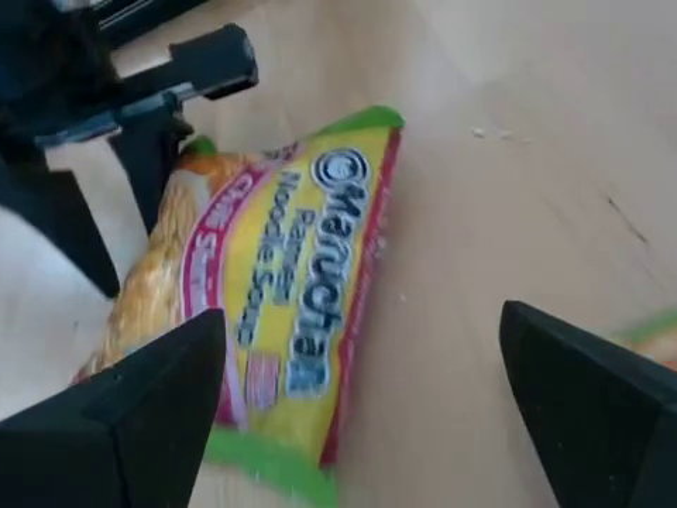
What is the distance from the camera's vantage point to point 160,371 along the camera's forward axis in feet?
0.234

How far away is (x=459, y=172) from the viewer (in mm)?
201

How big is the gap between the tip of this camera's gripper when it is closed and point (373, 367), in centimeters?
6.3

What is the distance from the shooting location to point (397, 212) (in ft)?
0.661

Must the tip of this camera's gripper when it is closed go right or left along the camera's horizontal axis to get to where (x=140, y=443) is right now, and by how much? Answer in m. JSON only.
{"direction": "left", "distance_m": 0.033}

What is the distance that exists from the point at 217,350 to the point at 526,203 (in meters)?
0.137

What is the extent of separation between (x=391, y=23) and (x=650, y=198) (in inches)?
7.07

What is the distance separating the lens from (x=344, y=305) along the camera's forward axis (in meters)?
0.147

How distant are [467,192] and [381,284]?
5.3 cm

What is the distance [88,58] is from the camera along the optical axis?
184mm

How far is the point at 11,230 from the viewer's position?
310 mm

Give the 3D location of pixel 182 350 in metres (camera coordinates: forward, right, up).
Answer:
(0.080, -0.028, -0.017)

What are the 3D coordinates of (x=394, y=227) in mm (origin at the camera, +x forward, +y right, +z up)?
(197, 23, 11)

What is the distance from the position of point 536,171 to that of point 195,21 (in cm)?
31.6

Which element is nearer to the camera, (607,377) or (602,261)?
(607,377)

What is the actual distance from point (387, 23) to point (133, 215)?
191 mm

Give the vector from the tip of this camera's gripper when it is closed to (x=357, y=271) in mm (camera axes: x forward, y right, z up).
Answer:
(41, 1, 13)

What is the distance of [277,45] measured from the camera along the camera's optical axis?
0.309 metres

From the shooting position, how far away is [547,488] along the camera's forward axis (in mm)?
131

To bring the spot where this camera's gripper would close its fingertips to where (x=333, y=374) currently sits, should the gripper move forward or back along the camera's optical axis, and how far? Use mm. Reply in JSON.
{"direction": "forward", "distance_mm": 32}

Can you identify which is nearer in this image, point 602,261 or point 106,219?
point 602,261

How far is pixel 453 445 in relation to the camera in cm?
14.6

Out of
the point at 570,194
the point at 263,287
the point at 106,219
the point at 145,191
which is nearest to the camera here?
the point at 263,287

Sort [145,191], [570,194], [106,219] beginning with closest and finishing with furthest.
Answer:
[570,194] < [145,191] < [106,219]

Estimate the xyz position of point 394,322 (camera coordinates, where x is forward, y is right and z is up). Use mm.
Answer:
(174, 21, -26)

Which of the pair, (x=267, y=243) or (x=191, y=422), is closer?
(x=191, y=422)

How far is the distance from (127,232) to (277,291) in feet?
0.500
